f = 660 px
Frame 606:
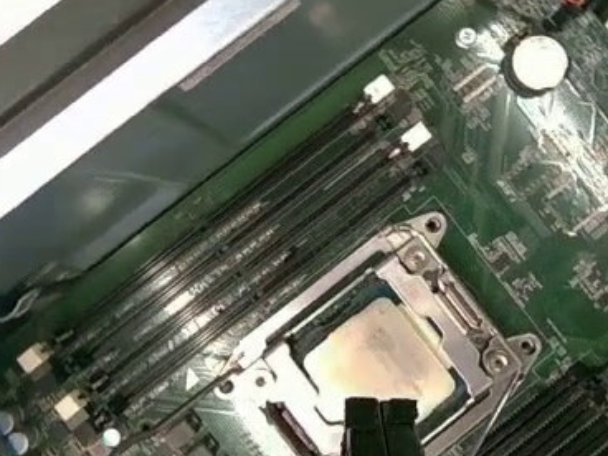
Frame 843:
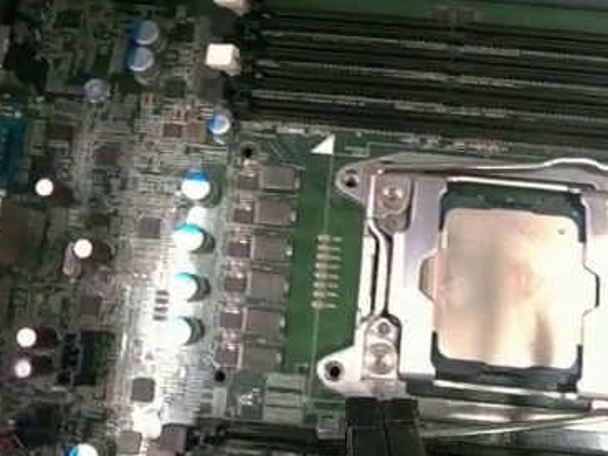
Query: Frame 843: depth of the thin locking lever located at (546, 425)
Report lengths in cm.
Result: ~18 cm
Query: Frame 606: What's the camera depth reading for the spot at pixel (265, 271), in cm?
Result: ~24 cm
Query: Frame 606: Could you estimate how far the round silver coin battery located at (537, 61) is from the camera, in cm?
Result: ~23 cm
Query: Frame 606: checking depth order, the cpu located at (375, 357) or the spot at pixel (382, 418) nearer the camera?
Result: The spot at pixel (382, 418)
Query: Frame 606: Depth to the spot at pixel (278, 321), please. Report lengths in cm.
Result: ~24 cm
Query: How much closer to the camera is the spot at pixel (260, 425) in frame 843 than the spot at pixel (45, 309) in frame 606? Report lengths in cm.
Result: 5 cm
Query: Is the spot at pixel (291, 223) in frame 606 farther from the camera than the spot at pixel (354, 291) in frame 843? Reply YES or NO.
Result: YES
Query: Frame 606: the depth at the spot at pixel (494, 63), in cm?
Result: ~23 cm
